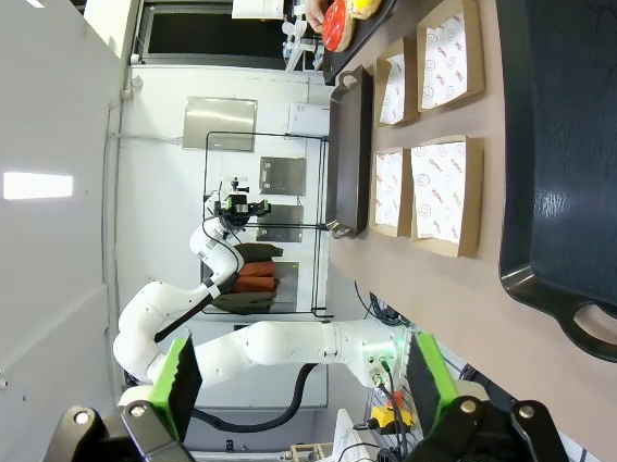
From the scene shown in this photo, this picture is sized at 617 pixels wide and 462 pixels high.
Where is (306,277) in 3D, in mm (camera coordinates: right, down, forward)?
(-23, 523, 4393)

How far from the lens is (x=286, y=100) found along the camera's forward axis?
4451 mm

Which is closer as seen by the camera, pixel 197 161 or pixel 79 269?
pixel 79 269

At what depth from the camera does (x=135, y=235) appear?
14.136ft

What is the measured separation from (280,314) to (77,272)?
2.24m

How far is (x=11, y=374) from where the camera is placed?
209.6cm

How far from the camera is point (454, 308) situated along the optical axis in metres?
0.50

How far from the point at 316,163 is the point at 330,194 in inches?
132.70

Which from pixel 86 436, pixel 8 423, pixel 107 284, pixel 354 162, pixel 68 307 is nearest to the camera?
pixel 86 436

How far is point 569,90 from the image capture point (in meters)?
0.28

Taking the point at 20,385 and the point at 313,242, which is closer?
the point at 20,385

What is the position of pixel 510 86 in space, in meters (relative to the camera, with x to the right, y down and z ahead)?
(0.204, -0.145, 0.342)

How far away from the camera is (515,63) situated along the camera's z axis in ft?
1.11

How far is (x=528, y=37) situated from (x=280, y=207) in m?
4.08

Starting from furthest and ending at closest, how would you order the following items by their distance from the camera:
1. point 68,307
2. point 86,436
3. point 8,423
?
point 68,307
point 8,423
point 86,436

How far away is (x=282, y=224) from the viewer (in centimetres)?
436.3

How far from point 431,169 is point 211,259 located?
2.469 ft

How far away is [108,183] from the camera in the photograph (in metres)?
3.98

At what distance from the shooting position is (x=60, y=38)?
254.0cm

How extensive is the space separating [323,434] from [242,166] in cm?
323.4

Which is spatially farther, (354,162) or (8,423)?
(8,423)

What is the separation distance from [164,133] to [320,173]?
188.5 cm

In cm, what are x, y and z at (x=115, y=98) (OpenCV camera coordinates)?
(-220.1, -153.4, 398.3)
